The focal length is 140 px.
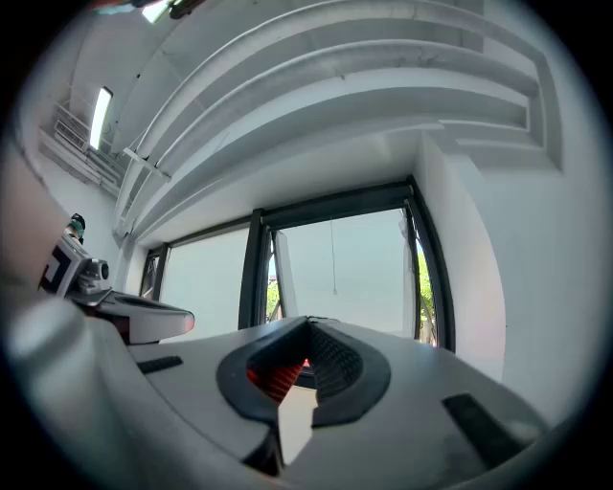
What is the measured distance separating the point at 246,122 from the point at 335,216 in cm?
66.0

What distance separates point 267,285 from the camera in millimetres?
821

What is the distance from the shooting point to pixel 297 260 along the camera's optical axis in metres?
0.900

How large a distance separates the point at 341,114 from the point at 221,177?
2.204ft

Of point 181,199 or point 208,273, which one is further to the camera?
point 208,273

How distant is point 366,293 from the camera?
2.465 ft

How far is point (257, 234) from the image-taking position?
2.727 feet

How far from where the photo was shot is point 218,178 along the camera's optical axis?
69.4cm

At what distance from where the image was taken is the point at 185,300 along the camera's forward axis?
1.235 m

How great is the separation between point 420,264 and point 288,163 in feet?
2.662

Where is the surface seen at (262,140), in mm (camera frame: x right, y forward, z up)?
(-203, 569, 469)

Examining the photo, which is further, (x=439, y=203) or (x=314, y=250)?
(x=314, y=250)

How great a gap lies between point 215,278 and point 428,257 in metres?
1.407

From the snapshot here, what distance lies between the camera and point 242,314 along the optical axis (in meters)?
0.673

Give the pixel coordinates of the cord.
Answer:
[333,257]

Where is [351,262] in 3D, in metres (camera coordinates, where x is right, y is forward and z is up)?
(0.252, 0.788, -0.116)

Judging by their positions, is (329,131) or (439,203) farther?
(329,131)

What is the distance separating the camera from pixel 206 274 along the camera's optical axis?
113.2cm
